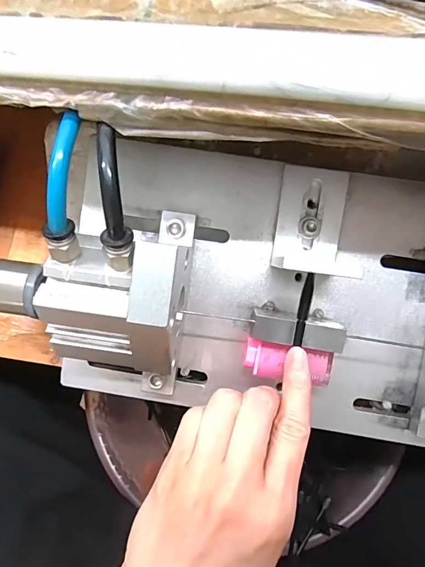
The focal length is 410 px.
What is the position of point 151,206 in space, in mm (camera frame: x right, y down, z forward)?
(-37, -47, 251)

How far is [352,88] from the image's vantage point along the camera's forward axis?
0.154 meters

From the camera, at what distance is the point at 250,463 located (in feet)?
0.585

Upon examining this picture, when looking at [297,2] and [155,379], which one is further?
[155,379]

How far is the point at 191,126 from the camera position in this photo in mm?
177

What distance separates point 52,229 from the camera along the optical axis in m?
0.183

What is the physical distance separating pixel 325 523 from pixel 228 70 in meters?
0.408

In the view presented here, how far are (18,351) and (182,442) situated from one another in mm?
158

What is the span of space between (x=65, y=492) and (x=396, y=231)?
1.156 ft

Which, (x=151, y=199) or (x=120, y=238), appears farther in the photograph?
(x=151, y=199)

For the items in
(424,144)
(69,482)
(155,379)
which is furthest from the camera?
(69,482)

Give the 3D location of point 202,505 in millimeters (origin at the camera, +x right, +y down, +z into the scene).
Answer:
(-4, 96, 175)

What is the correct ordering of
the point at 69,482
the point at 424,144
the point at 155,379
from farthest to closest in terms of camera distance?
the point at 69,482, the point at 155,379, the point at 424,144

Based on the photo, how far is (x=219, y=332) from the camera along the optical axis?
25.1 centimetres

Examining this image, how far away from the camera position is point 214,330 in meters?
0.252

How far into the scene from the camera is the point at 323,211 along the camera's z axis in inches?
9.37

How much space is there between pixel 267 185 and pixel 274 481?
0.520ft

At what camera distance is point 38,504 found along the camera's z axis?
35.6 centimetres

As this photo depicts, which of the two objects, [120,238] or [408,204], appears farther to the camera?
[408,204]

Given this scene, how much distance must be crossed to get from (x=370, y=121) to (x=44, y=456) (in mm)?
372

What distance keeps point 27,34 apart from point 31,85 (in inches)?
0.75

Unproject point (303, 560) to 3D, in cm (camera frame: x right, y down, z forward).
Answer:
(9.3, 28.2, 41.1)

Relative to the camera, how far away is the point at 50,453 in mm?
372
